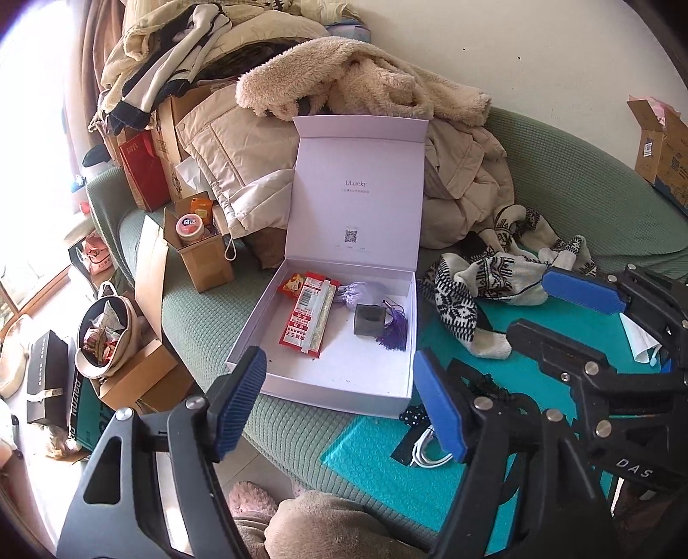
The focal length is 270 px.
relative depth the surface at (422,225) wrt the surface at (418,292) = 76 mm
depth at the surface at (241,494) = 469 mm
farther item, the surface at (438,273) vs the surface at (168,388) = The surface at (168,388)
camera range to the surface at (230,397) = 78 mm
